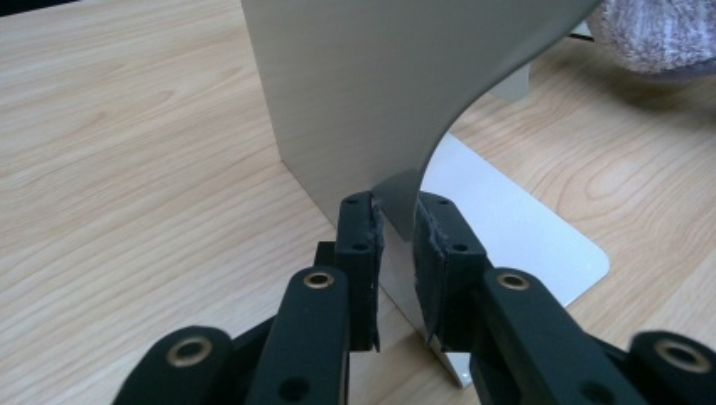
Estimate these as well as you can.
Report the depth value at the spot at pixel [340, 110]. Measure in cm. About 9.7 cm.
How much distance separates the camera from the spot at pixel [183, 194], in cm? About 18.0 cm.
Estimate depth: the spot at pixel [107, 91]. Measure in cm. About 24.7 cm.
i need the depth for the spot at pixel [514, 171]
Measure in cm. About 18.4 cm.
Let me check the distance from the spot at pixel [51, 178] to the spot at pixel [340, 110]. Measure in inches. About 7.2 in.
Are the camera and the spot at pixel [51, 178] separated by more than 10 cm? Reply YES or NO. YES.
